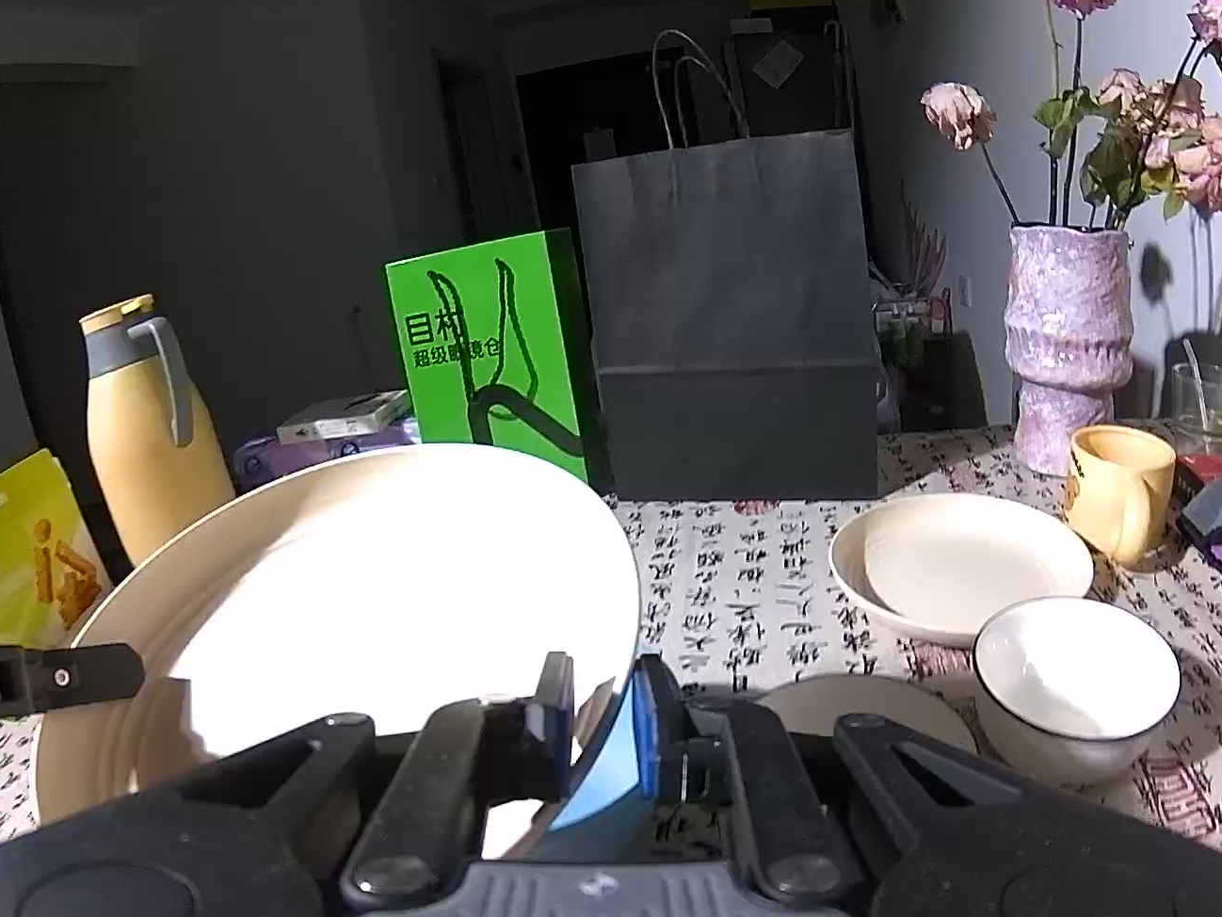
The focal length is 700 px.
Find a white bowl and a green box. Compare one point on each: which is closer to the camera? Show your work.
White bowl: pixel (1073, 687), depth: about 32.3 cm
Green box: pixel (486, 344), depth: about 66.8 cm
Comparison: 32.3 < 66.8
Answer: white bowl
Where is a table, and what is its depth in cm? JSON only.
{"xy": [748, 570], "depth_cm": 54.7}
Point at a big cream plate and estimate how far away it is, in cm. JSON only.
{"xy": [373, 607], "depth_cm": 21.0}
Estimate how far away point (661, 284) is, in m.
0.609
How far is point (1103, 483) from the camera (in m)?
0.437
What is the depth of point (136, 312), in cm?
55.5
